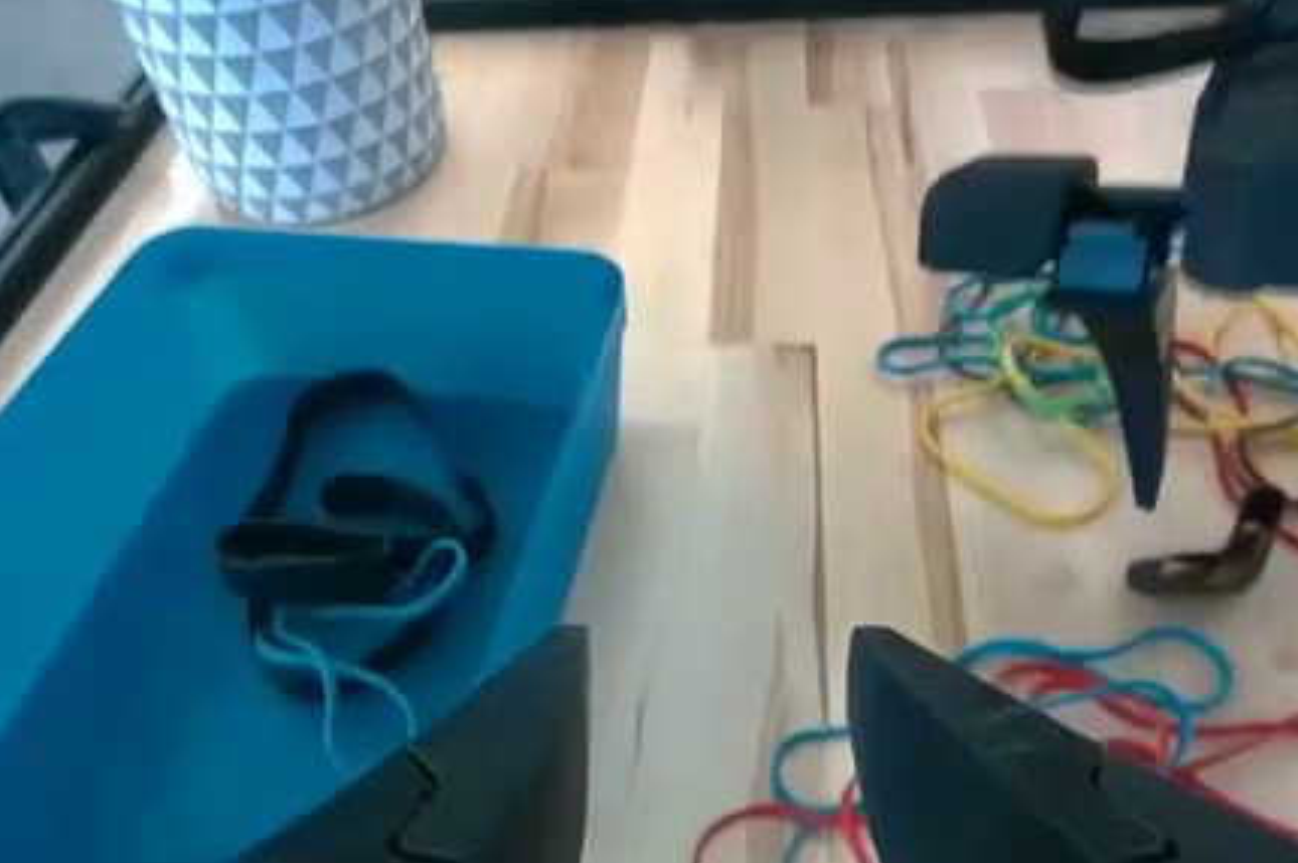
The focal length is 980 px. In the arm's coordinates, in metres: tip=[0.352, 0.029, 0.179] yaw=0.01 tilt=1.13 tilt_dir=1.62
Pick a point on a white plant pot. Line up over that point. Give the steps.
White plant pot: at (279, 37)
Spot straight below the gripper: below the picture
Offset right in the picture ≈ -0.162 m
Offset up in the picture ≈ 0.355 m
Picture right, in the arm's axes = (cos(yaw), sin(yaw)) = (cos(0.01), sin(0.01)) = (1.000, 0.010)
Picture up, in the arm's axes = (-sin(yaw), cos(yaw)) = (-0.010, 1.000)
Move = offset right * picture right + offset up * picture up = -0.162 * (1.000, 0.010) + 0.355 * (-0.010, 1.000) = (-0.166, 0.353) m
Goal = tip + move = (0.352, 0.029) + (-0.166, 0.353) = (0.186, 0.382) m
Distance to move = sqrt((-0.166)^2 + 0.353^2) = 0.390 m
Already lined up (within 0.02 m)? 0.390 >= 0.02, so no
